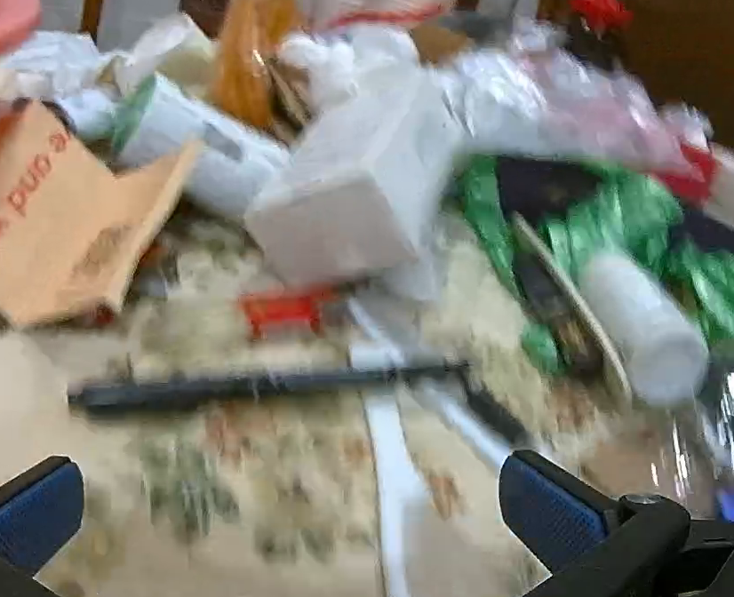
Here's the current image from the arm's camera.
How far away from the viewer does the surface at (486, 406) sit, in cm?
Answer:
24.6 cm
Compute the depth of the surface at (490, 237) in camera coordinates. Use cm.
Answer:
38.2 cm
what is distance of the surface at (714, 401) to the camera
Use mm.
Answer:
257 mm
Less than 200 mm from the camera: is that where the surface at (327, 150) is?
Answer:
no
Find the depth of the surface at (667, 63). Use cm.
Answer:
108.2 cm
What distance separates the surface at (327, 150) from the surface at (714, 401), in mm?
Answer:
202 mm
